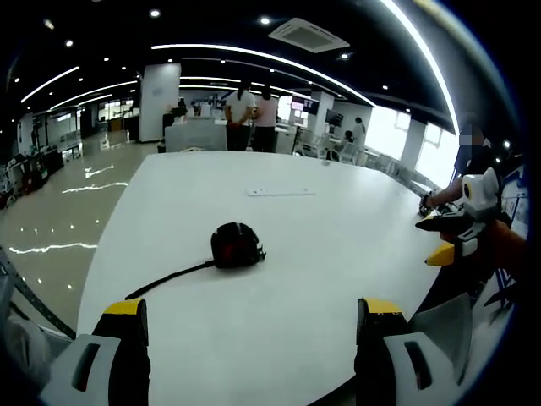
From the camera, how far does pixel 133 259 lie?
0.293 meters

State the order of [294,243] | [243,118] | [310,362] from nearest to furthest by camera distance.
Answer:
[310,362]
[294,243]
[243,118]

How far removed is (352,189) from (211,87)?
21.747 feet

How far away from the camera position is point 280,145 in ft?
12.449

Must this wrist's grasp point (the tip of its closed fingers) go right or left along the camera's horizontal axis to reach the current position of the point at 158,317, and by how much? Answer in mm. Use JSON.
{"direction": "left", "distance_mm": 163}

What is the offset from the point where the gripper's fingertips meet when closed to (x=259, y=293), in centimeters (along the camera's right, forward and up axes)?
(-0.4, 17.9, -8.2)

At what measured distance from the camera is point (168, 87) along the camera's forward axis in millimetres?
3979

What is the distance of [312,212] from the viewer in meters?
0.569

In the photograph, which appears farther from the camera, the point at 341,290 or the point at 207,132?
the point at 207,132

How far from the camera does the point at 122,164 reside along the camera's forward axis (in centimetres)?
277.4

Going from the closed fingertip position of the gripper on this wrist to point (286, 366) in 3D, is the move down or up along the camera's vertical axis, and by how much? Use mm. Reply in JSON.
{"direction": "down", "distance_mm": 159}

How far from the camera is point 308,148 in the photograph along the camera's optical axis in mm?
3736

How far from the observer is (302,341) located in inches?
8.80

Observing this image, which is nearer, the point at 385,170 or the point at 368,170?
the point at 368,170

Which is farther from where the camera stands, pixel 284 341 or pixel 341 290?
pixel 341 290

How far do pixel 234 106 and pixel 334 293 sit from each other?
3.100m

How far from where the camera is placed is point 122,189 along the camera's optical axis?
6.662 ft

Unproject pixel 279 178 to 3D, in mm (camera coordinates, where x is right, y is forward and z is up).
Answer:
(84, 776, 155)

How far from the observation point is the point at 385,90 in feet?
12.192

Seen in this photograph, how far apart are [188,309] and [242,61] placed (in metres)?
6.083

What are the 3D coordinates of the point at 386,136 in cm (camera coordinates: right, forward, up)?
(458.4, 486.2, 281.3)

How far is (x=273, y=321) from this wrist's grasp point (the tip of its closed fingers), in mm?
177

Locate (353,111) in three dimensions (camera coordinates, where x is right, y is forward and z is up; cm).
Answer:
(387.8, 580.9, 427.1)

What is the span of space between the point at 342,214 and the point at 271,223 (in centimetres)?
29.3

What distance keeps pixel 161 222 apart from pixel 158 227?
0.025 metres

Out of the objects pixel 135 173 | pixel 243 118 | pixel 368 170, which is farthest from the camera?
pixel 243 118

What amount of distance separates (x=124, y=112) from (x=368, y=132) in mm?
8947
